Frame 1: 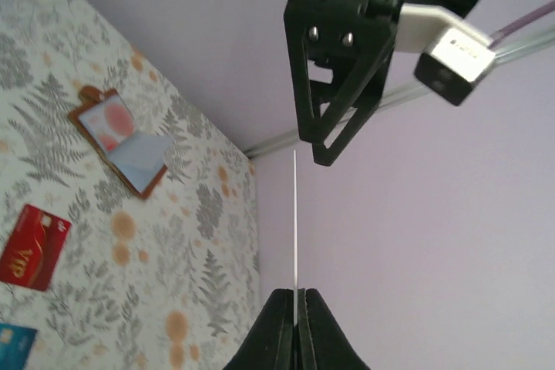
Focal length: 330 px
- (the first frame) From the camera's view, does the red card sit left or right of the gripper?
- left
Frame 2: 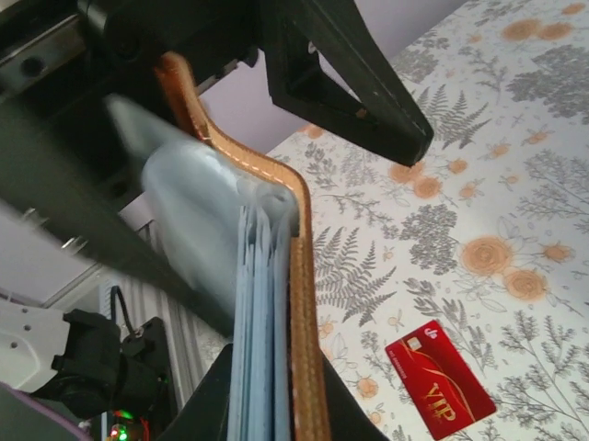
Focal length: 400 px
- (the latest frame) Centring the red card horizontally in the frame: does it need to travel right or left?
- left
